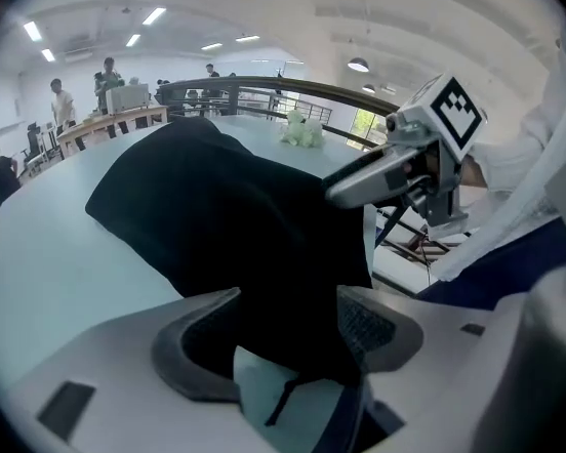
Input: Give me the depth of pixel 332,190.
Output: approx. 15.5 cm
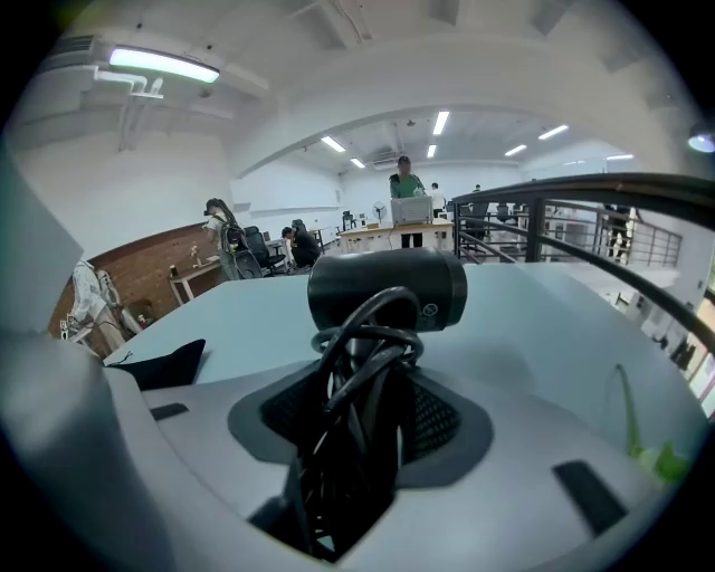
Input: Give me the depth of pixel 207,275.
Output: approx. 238.1 cm
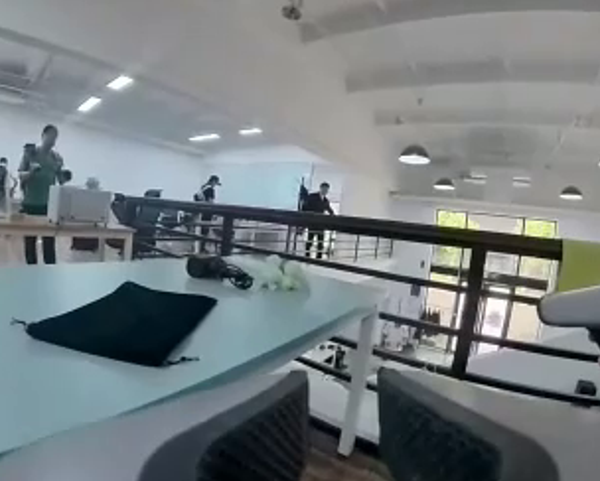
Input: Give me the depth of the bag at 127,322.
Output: approx. 50.6 cm
